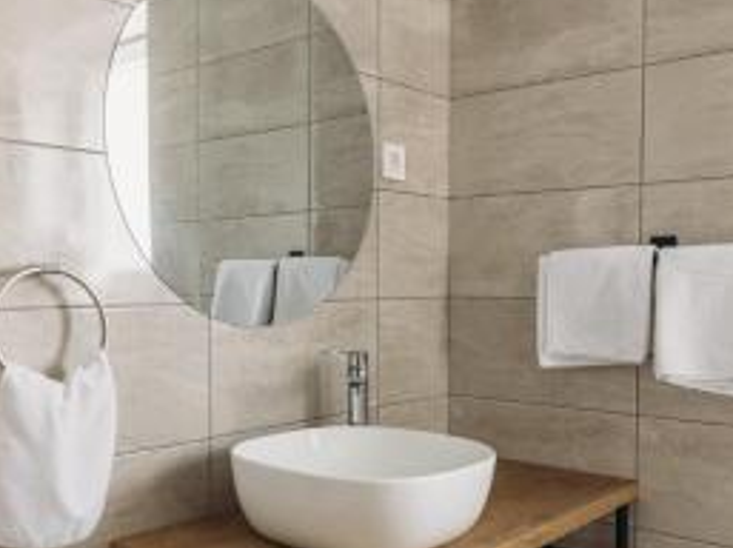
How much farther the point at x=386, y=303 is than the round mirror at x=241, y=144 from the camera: 1 foot.
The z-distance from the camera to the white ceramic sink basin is 5 feet.
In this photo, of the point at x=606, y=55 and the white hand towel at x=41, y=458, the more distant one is the point at x=606, y=55.
